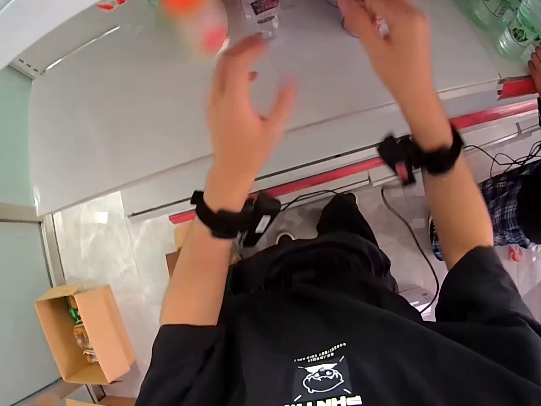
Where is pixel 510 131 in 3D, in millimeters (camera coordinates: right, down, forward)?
(1588, -430, 1355)

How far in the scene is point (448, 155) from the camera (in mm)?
266

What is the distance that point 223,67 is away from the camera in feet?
0.827

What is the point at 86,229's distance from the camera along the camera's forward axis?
1640 mm

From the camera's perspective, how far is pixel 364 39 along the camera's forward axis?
0.226 m

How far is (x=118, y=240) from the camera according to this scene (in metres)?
1.598

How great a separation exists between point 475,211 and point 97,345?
1.612 meters

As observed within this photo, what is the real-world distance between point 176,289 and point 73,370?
1800 millimetres

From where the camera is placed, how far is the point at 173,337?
12.92 inches

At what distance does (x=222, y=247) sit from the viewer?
0.342 meters

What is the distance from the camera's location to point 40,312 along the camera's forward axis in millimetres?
1202

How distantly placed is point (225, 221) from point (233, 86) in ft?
0.483

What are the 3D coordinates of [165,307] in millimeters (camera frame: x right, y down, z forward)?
(-134, 138, 339)

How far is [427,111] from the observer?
0.801 feet

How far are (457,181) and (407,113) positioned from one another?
10.8 centimetres

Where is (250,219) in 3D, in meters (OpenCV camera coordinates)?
(-0.024, 0.019, 0.337)
